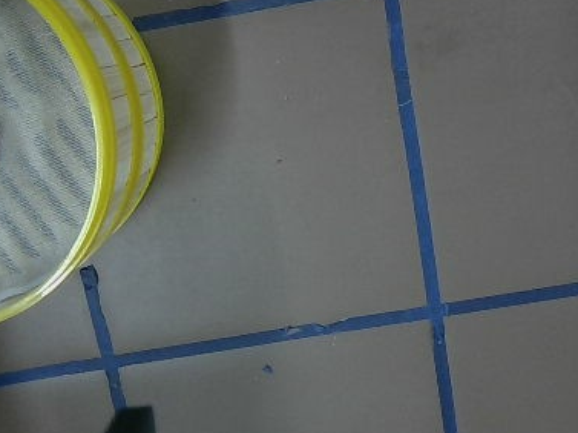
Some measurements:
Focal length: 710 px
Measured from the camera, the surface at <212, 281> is 529 millimeters away.
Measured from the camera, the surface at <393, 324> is 531 millimeters away.
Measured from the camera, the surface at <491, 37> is 468 millimeters away.
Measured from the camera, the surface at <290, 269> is 523 millimeters away.
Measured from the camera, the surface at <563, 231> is 504 millimeters away.
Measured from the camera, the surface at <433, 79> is 479 millimeters away.
